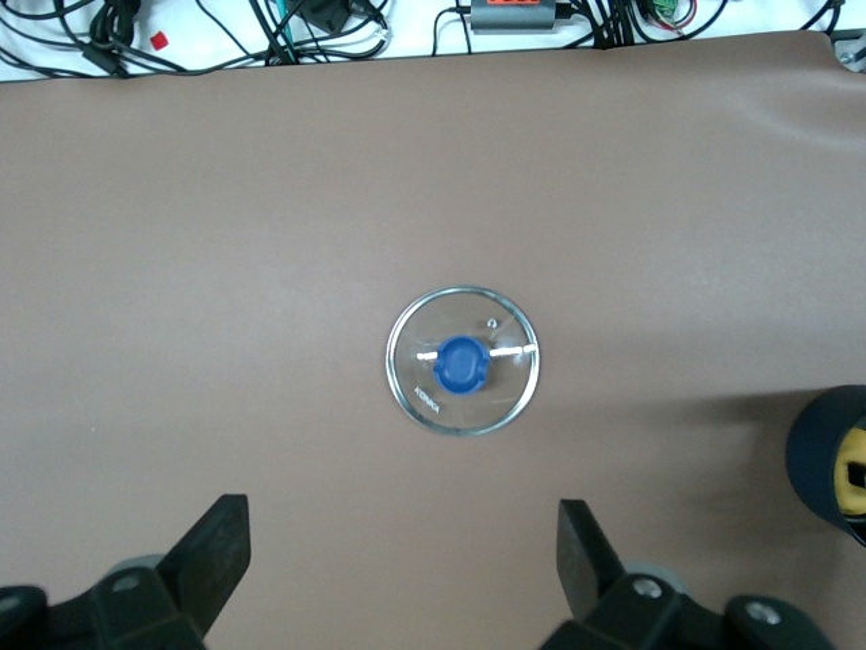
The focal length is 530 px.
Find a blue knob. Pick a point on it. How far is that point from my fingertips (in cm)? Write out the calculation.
Where the fingertips would meet: pixel (404, 529), depth ≈ 16.4 cm
Blue knob: pixel (462, 358), depth ≈ 53.7 cm
Ahead = object depth - fingertip depth = 53.7 - 16.4 = 37.3 cm
Right of the fingertips ≈ 3.6 cm
Down from the fingertips ≈ -3.4 cm
Total distance = sqrt(ahead^2 + right^2 + down^2) = sqrt(37.3^2 + 3.6^2 + (-3.4)^2) = 37.6 cm
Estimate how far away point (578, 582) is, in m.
0.127
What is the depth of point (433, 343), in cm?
59.6
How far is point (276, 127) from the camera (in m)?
0.608
